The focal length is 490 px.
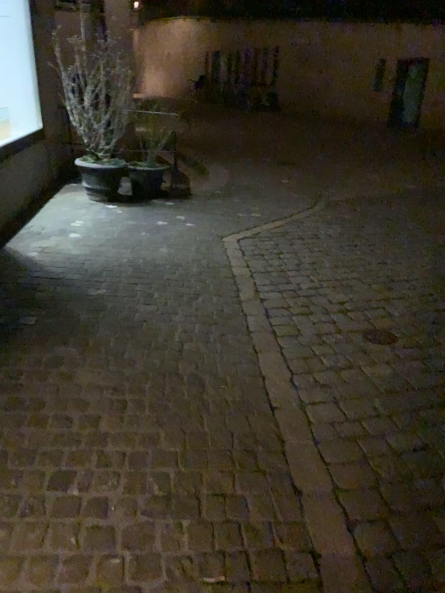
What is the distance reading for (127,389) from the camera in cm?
224

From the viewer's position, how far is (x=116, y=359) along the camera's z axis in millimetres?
2461

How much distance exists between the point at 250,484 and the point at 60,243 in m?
2.86

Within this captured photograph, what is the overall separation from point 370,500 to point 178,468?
70 cm

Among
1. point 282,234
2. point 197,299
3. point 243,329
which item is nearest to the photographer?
point 243,329

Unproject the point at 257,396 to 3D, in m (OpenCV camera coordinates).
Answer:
(0.17, 0.49, 2.29)

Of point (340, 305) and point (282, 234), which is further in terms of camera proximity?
point (282, 234)

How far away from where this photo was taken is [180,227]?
15.8 feet

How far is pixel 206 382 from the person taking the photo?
7.73 ft

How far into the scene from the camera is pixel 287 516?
166 centimetres

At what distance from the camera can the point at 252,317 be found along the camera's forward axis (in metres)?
3.06

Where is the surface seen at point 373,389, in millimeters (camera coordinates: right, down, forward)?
(732, 479, 2379)

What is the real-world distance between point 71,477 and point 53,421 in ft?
1.06

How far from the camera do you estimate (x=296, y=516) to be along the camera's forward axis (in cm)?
166

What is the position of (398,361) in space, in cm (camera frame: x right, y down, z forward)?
(95, 38, 263)

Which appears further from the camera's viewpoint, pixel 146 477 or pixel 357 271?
pixel 357 271

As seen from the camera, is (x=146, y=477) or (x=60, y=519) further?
(x=146, y=477)

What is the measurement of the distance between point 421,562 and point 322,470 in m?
0.45

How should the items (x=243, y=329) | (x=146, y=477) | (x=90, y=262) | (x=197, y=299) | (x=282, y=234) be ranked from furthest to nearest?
1. (x=282, y=234)
2. (x=90, y=262)
3. (x=197, y=299)
4. (x=243, y=329)
5. (x=146, y=477)

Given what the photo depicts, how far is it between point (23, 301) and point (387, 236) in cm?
341

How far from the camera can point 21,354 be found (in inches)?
94.9

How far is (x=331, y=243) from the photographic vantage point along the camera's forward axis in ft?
15.0

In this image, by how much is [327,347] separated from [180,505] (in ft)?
4.49
